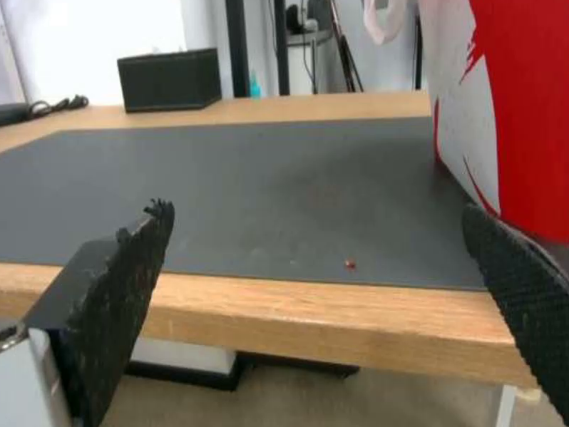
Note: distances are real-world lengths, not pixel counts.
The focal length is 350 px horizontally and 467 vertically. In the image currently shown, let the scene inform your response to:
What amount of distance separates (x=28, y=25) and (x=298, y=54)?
1.272 meters

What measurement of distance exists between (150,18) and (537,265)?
0.982m

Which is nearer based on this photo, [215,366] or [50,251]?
[50,251]

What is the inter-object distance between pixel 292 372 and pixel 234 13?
0.906m

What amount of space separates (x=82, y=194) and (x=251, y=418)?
0.859 meters

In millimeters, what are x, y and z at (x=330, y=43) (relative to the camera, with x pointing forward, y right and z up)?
(2791, 373, 1034)

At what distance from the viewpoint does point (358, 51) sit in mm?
2940

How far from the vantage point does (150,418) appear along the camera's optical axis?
3.762 feet

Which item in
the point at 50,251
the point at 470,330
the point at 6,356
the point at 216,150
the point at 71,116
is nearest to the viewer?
the point at 6,356

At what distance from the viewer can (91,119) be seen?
0.818 meters

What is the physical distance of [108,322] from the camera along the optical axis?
8.8 centimetres

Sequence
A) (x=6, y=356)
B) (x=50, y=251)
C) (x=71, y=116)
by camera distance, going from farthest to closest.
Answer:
(x=71, y=116) > (x=50, y=251) > (x=6, y=356)

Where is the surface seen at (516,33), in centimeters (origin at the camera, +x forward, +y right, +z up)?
(18.6, 12.7, 7.4)

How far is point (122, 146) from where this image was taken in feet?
1.946

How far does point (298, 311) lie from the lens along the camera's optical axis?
24.1cm

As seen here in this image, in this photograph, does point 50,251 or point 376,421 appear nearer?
point 50,251

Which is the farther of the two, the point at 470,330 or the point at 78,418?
the point at 470,330

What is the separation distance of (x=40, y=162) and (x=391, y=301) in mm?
575

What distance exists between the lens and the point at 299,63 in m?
1.941

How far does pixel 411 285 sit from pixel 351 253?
54 mm

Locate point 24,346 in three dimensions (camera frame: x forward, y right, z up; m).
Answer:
(0.071, -0.052, -0.020)

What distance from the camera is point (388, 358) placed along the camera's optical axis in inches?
9.10

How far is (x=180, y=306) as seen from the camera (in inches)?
10.17
